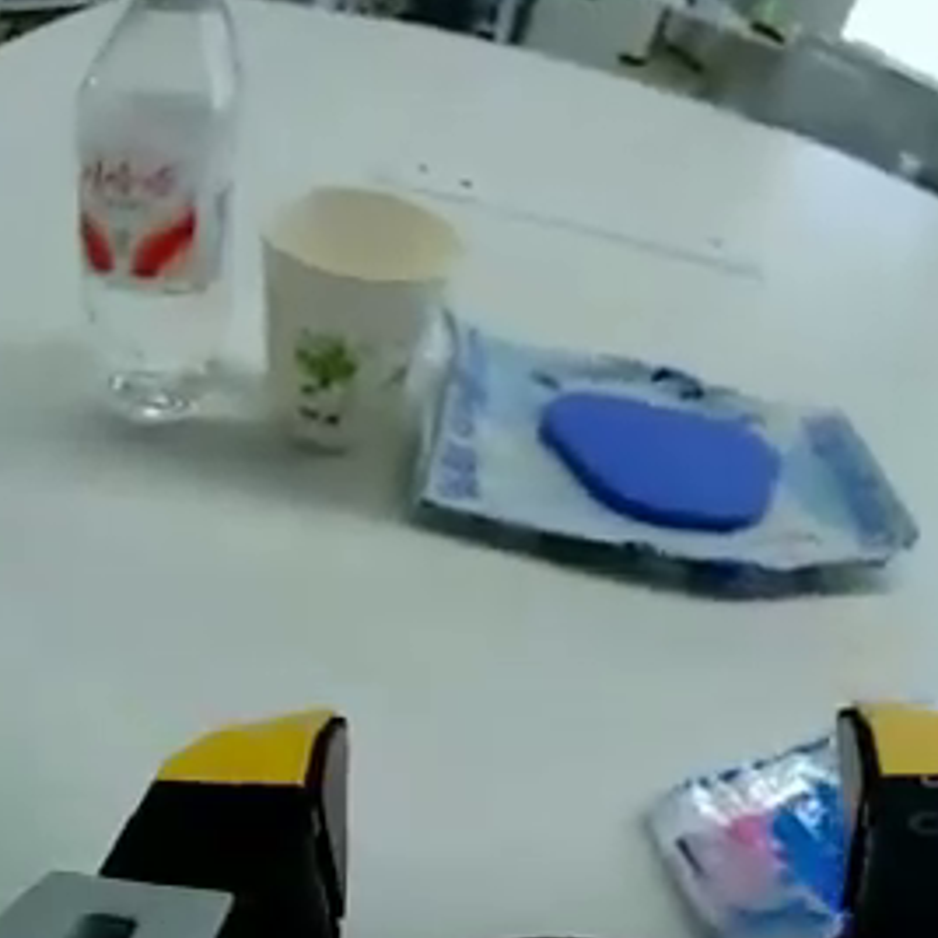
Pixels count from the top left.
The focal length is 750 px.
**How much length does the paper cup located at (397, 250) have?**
96 mm.

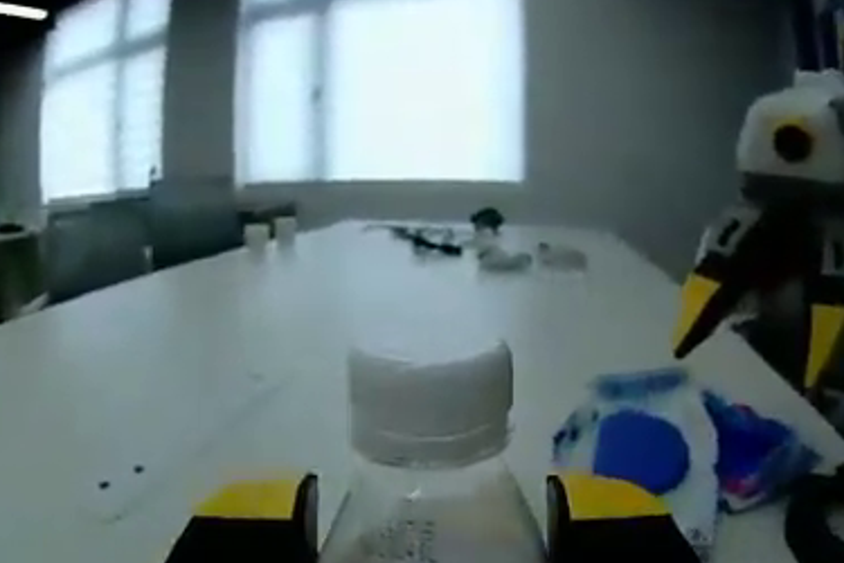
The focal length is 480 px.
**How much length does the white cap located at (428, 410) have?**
30 mm.

